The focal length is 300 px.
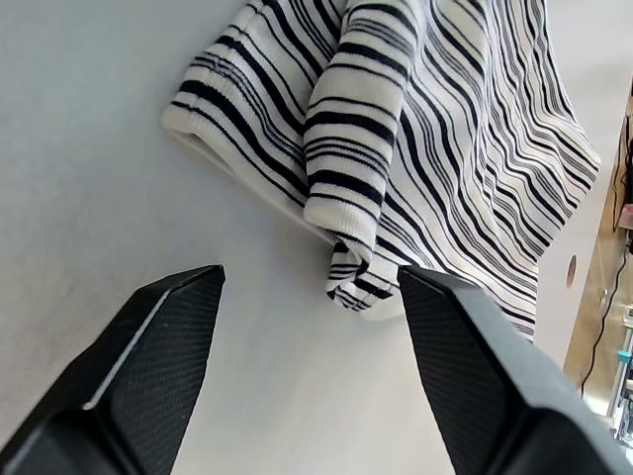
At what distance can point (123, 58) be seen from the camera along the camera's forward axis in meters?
0.083

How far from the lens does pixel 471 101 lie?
152 mm

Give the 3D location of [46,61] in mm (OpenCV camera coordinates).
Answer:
(-68, -49, 74)

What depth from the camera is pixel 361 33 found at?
9.5 centimetres

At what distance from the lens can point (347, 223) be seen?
9.8 centimetres

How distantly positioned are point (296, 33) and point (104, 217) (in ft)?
0.276

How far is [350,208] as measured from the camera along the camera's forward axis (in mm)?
97

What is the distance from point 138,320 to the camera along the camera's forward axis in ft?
0.208

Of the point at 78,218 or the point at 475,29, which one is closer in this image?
the point at 78,218

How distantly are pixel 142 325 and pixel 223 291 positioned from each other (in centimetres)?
4.6

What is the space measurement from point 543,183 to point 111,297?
0.279 m

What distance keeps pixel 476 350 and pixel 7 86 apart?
121mm

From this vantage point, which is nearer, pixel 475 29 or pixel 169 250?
pixel 169 250

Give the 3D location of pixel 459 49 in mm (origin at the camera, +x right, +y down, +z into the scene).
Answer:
(69, -98, 143)

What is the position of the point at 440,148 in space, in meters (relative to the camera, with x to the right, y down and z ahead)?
(0.063, -0.053, 0.150)

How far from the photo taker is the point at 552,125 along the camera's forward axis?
236 mm

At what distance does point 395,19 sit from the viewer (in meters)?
0.094

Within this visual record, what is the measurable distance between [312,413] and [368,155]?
0.385 ft

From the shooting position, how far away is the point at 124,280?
0.297 feet

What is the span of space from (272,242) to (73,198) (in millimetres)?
60
